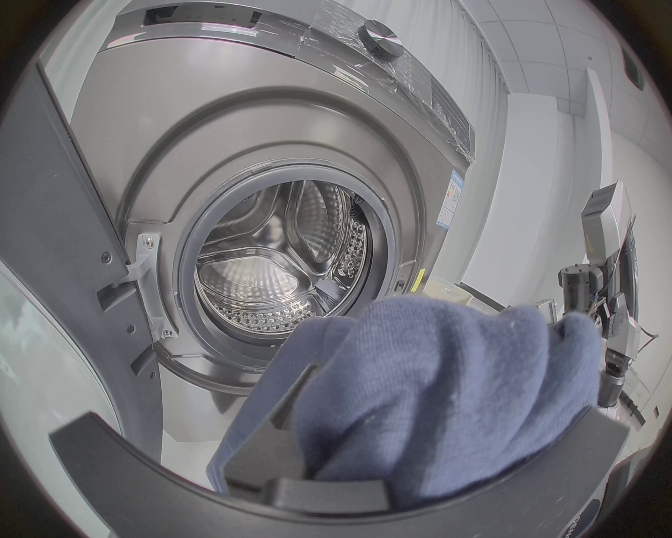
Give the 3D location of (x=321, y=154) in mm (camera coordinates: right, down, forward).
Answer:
(-15, -121, 174)

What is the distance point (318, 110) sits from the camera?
14.8 cm

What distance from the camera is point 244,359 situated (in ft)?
0.790

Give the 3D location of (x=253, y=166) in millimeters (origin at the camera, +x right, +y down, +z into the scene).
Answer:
(-76, -94, 146)

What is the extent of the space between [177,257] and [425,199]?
0.346 metres

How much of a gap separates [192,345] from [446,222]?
0.484 metres

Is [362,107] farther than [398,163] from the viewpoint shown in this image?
No

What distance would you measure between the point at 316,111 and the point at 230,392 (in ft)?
1.364

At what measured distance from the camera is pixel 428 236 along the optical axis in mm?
321

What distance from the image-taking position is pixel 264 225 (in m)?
0.440

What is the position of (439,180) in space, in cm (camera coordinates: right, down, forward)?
(17.7, -15.1, 26.8)

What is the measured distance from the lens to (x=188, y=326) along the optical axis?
17.3 centimetres

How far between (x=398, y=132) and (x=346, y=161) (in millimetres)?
84

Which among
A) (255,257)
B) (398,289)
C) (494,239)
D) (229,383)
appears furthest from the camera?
(494,239)

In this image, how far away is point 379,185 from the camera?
22.9cm

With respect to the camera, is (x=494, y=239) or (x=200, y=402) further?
(x=494, y=239)

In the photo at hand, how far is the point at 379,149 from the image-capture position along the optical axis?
0.657 ft

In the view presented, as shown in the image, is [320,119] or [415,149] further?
[415,149]

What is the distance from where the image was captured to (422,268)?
35.7 centimetres

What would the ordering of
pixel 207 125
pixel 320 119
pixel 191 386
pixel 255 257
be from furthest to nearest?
pixel 255 257, pixel 191 386, pixel 320 119, pixel 207 125

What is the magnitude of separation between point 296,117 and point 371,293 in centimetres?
29.6

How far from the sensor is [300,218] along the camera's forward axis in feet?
1.604

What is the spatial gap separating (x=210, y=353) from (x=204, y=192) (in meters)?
0.206
